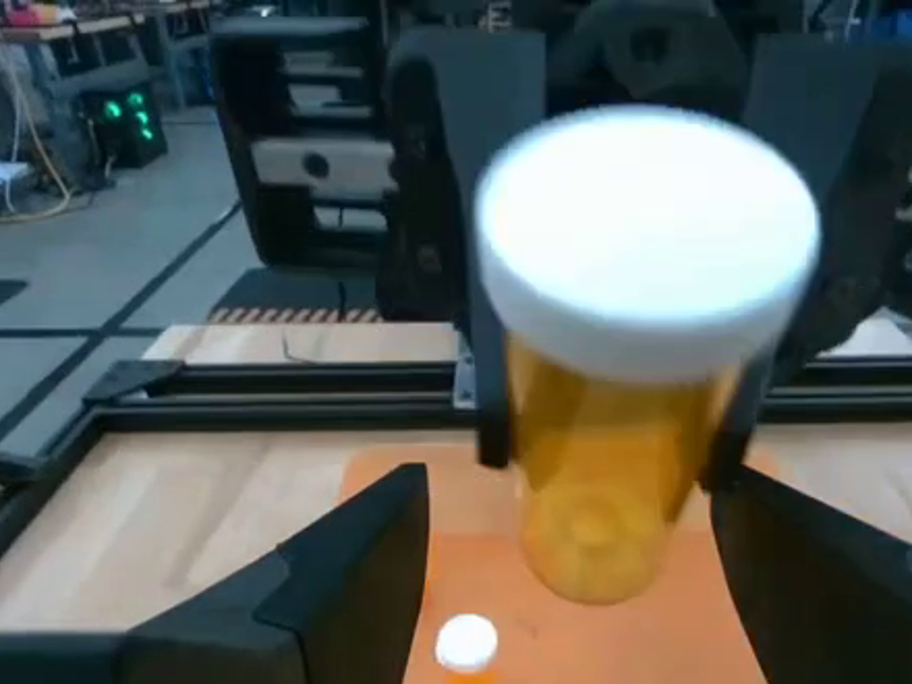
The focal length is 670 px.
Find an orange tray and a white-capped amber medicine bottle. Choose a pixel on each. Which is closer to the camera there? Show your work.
Orange tray: pixel (624, 674), depth: about 34.8 cm
White-capped amber medicine bottle: pixel (647, 226), depth: about 5.0 cm
Compare the depths: 5.0 < 34.8
Answer: white-capped amber medicine bottle
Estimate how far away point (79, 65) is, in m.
3.99
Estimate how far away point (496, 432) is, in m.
0.08
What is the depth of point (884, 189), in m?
0.12
